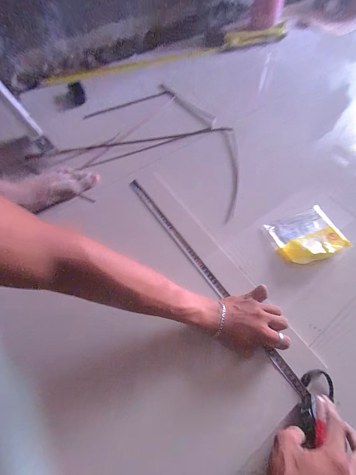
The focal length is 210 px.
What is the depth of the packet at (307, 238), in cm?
47.8
